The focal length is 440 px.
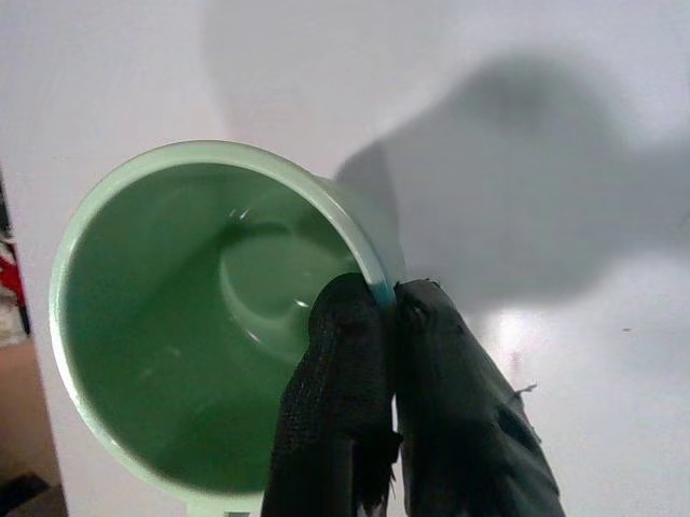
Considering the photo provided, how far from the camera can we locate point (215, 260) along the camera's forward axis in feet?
0.535

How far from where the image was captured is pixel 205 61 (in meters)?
0.238

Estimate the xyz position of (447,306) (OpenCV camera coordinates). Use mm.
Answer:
(18, 9, 80)

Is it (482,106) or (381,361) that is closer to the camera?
(381,361)

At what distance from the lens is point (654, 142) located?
0.489 feet

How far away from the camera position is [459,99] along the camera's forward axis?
176mm

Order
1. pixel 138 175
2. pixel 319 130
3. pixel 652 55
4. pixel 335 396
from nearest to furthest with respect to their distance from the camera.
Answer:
pixel 335 396 < pixel 138 175 < pixel 652 55 < pixel 319 130

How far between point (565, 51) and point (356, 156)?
0.093 m

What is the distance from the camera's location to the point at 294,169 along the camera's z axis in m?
0.091

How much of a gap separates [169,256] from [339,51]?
12.2 centimetres

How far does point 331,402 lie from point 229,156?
57mm

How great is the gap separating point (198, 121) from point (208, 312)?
0.134m

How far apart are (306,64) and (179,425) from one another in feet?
0.543

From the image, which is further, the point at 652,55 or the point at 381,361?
the point at 652,55

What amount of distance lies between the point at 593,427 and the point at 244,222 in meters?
0.159

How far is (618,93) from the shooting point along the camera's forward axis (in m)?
0.151

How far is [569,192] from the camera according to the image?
6.44 inches

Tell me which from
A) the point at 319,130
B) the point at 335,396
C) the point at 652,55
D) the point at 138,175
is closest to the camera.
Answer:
the point at 335,396

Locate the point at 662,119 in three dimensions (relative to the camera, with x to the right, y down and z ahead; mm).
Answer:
(106, -47, 147)

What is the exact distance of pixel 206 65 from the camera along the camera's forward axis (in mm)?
238

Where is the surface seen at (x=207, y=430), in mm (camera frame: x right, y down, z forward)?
(-43, 52, 131)

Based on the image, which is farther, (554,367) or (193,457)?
(554,367)

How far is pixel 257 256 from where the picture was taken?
0.546 feet
